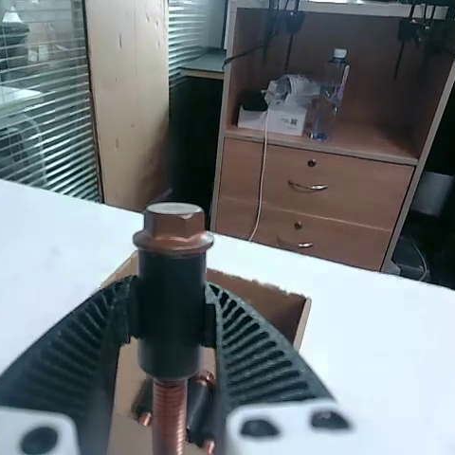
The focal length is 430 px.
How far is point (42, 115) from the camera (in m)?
1.285
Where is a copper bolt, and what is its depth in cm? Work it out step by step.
Position in the image: (169, 392)
Endpoints: (153, 417), (185, 417)
Size in the image = 185 - 153 = 32 px
Actual size: about 1.1 cm
Depth = focal length * actual size / size in the image = 430 * 1.1 / 32 = 14.8 cm
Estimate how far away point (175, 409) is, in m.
0.140
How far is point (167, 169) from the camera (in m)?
2.235
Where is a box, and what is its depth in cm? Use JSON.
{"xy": [282, 308], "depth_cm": 37.5}
